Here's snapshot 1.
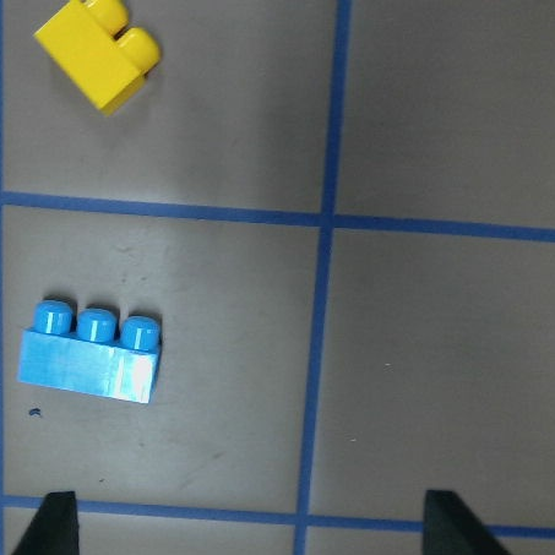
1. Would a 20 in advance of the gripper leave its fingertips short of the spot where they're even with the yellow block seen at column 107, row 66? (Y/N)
N.
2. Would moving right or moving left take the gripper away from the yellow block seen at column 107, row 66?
right
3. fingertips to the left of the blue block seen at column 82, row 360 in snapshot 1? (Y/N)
N.
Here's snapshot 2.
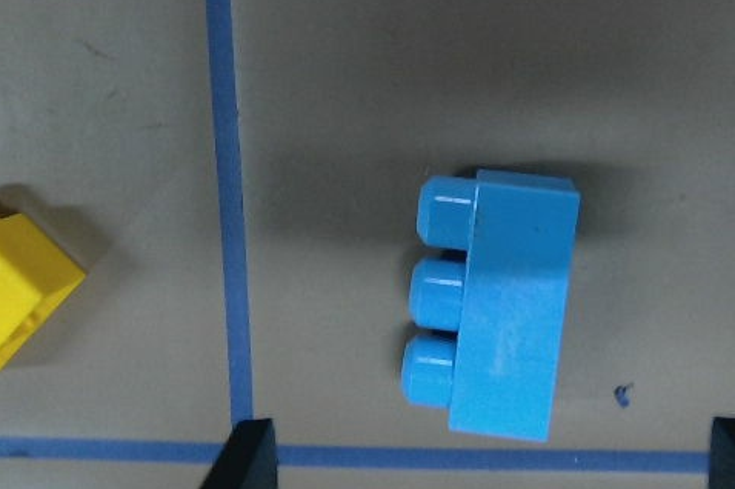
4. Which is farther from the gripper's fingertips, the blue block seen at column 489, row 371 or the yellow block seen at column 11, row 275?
yellow block
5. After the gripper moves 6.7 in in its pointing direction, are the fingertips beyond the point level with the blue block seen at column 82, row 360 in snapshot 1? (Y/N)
N.
